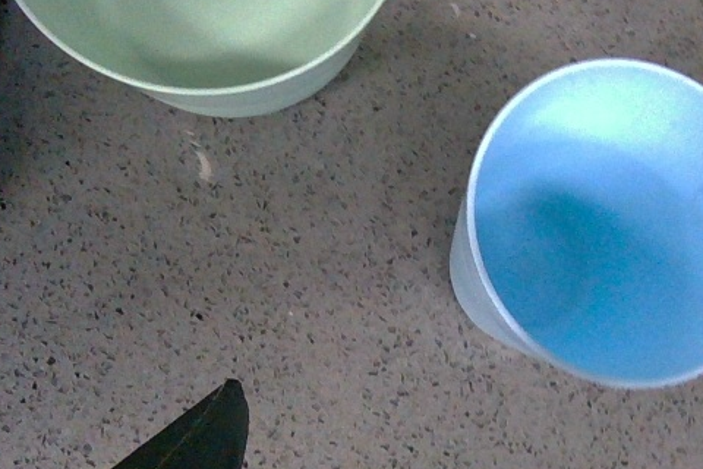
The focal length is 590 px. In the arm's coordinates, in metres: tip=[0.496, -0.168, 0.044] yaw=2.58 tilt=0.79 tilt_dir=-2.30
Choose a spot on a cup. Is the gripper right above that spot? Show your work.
Cup: at (604, 277)
Going straight down, the gripper lands at: (390, 418)
Offset right in the picture ≈ 0.069 m
Offset up in the picture ≈ 0.048 m
Picture right, in the arm's axes = (cos(yaw), sin(yaw)) = (cos(2.58), sin(2.58)) = (-0.846, 0.533)
Picture up, in the arm's axes = (-sin(yaw), cos(yaw)) = (-0.533, -0.846)
Move = offset right × picture right + offset up × picture up = 0.069 × (-0.846, 0.533) + 0.048 × (-0.533, -0.846) = (-0.084, -0.004) m
Goal = tip + move = (0.496, -0.168) + (-0.084, -0.004) = (0.412, -0.172) m
Distance to move = √((-0.084)² + (-0.004)²) = 0.084 m
Lined up (within 0.02 m)? 0.084 ≥ 0.02, so no
